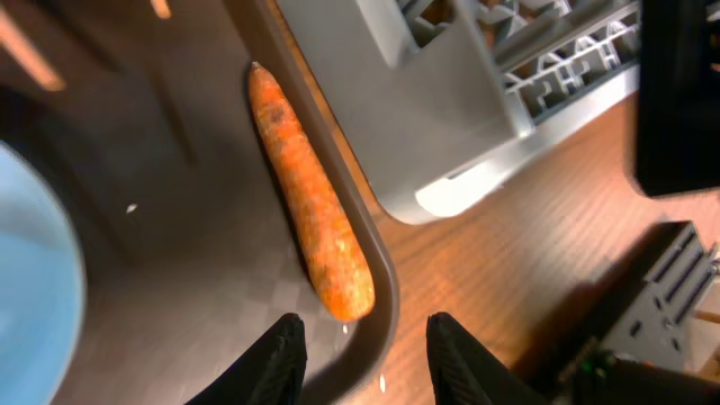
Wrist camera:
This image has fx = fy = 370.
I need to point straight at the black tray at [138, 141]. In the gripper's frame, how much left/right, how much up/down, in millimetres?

96 mm left, 27 mm up

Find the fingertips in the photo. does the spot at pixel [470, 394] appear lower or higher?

lower

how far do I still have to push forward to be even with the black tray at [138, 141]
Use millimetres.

82 mm

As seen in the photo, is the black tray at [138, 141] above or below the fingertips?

above

